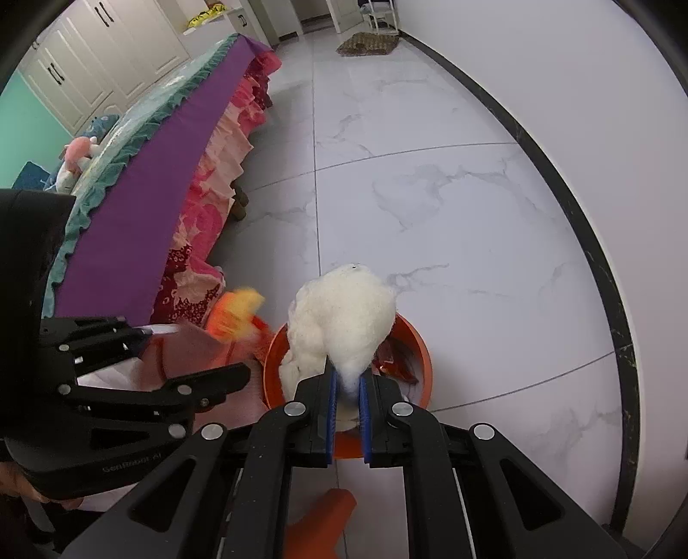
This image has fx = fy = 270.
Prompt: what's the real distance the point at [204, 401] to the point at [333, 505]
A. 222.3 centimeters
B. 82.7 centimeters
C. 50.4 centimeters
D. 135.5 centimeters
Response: C.

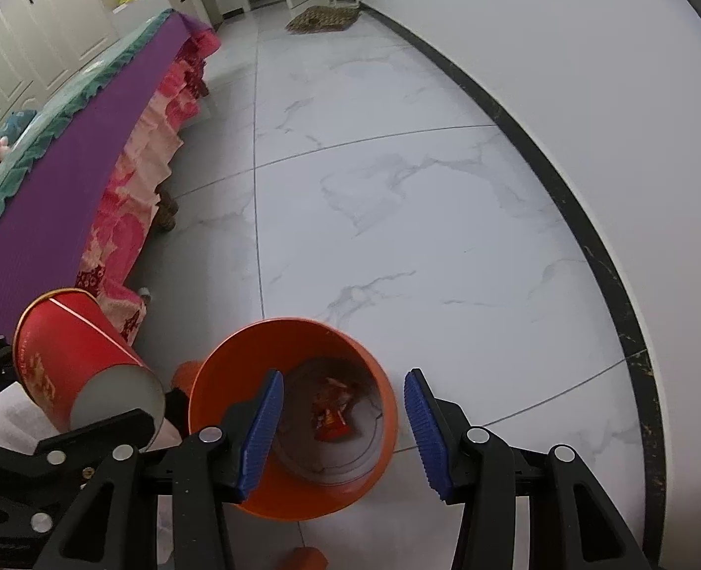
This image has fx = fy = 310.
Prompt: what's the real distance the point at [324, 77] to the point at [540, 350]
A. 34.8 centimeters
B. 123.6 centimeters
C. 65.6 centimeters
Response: B.

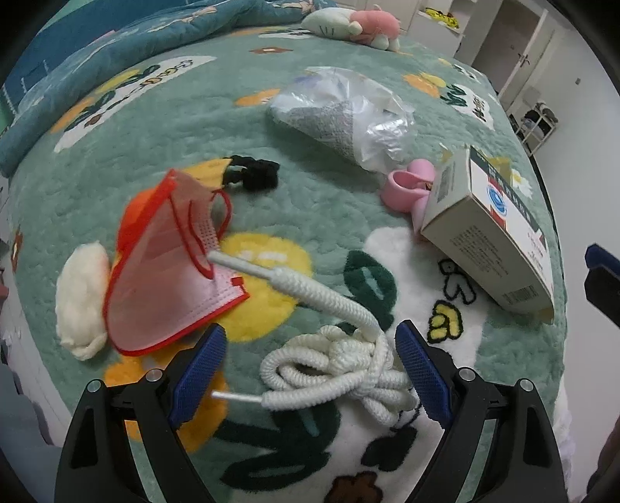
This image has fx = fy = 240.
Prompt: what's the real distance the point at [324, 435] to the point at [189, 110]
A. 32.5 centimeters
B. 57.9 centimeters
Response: A.

